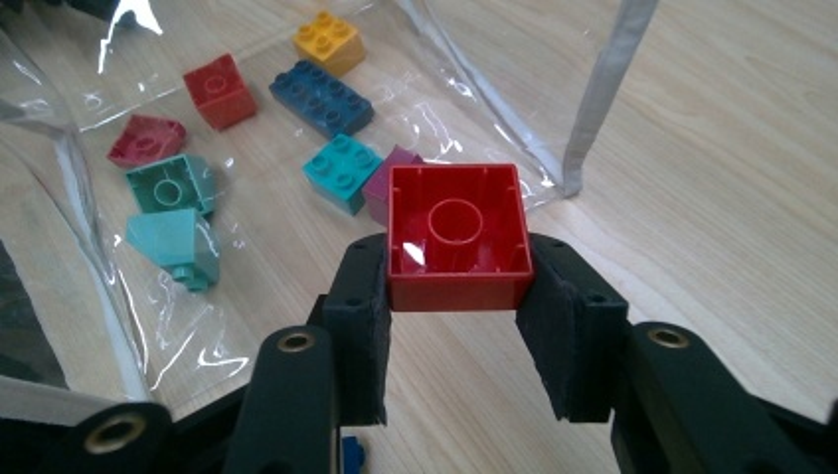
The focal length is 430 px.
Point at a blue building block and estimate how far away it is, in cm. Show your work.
Position in the image: (319, 97)
Endpoints: (306, 119), (338, 79)
Span in pixels = √((338 - 306)² + (119 - 79)²) = 51 px
Actual span ≈ 3.1 cm
Depth = focal length · actual span / span in pixels = 430 · 3.1 / 51 = 26.1 cm
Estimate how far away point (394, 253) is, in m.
0.096
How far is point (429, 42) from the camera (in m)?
0.288
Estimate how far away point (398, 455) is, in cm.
18.8
